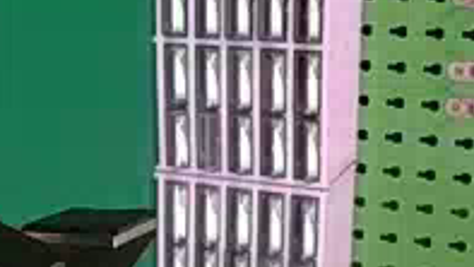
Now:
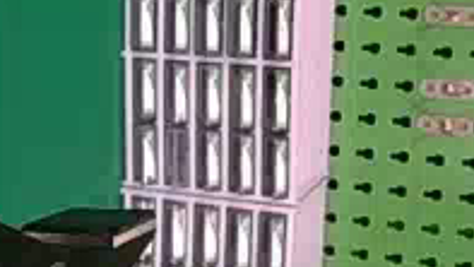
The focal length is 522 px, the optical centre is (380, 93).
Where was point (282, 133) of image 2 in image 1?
[313, 117]
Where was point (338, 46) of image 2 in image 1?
[365, 31]
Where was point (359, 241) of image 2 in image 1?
[388, 225]
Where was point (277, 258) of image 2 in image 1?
[310, 240]
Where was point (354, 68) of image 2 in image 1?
[382, 52]
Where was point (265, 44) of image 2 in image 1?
[296, 28]
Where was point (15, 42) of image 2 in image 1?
[53, 27]
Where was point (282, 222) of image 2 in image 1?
[314, 205]
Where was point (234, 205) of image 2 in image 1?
[266, 189]
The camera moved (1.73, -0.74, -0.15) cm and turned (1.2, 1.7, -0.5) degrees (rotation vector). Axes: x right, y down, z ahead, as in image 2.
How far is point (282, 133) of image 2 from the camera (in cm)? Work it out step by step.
In image 1: (313, 117)
Lens distortion: small
With the camera's turn undone = (313, 117) rotated by (-1.2, -1.7, 0.5) degrees = (297, 127)
Shift in x = 297 - 282 = 15 px
Pixels from centre = 297 - 380 = -83 px
Depth = (focal length · move right - pixels from centre · move ahead) / shift = (522 · 1.73 - (-83) · (-0.15)) / 15 = (903.06 - 12.45) / 15 = 890.61 / 15 = 59.4 cm
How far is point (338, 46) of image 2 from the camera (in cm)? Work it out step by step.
In image 1: (365, 31)
Lens distortion: small
With the camera's turn undone = (365, 31) rotated by (-1.2, -1.7, 0.5) degrees = (350, 42)
Shift in x = 350 - 338 = 12 px
Pixels from centre = 350 - 380 = -30 px
Depth = (focal length · move right - pixels from centre · move ahead) / shift = (522 · 1.73 - (-30) · (-0.15)) / 12 = (903.06 - 4.5) / 12 = 898.56 / 12 = 74.9 cm
